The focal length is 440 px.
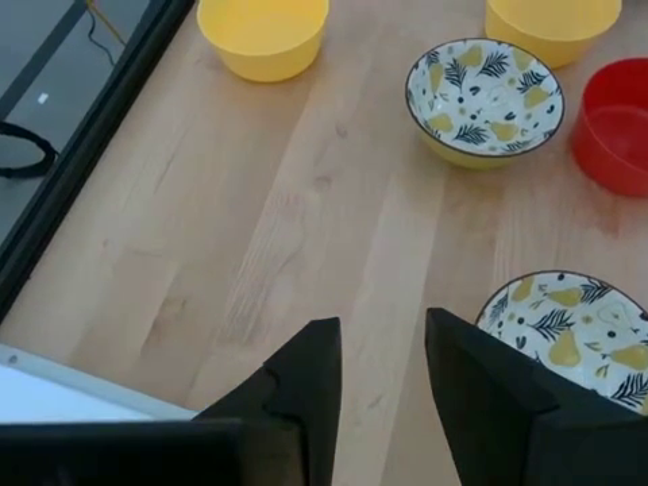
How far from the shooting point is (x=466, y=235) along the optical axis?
13.67 inches

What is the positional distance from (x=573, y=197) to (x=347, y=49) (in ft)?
0.841

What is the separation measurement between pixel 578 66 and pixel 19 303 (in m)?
0.536

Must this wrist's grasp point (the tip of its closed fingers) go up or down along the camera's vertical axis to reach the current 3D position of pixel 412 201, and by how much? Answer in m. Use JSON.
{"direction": "up", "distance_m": 0.055}

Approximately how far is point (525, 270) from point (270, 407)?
0.317 meters

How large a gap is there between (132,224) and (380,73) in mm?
267

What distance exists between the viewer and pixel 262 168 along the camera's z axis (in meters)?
0.385

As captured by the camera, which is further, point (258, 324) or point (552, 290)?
point (258, 324)

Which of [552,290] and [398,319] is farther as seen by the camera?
[398,319]

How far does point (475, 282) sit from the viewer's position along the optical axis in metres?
0.331

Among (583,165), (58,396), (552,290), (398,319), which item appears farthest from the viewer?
(583,165)

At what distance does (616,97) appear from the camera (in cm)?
37.8

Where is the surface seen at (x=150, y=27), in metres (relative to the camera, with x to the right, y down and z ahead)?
(-0.173, -0.216, 0.443)

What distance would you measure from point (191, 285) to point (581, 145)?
1.104 ft

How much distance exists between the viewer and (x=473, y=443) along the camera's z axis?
0.076 meters

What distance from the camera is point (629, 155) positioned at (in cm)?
36.6

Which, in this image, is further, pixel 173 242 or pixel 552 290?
pixel 173 242

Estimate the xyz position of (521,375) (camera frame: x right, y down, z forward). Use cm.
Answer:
(3.2, 2.1, 6.8)

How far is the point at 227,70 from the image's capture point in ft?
1.430

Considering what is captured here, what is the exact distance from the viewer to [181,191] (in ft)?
1.247

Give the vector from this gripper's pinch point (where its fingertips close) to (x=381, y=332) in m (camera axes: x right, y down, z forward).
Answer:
(0.029, 0.046, 0.211)

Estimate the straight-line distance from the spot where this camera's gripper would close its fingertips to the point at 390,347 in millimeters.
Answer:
216

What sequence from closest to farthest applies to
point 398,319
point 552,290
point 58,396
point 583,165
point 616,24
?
point 58,396 < point 552,290 < point 398,319 < point 583,165 < point 616,24

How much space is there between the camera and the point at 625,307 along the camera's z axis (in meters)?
0.263

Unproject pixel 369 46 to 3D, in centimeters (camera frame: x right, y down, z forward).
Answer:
(4.6, -19.8, 44.0)

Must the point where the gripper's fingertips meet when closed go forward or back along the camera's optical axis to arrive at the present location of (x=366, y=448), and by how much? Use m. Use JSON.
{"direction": "forward", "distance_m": 0.179}
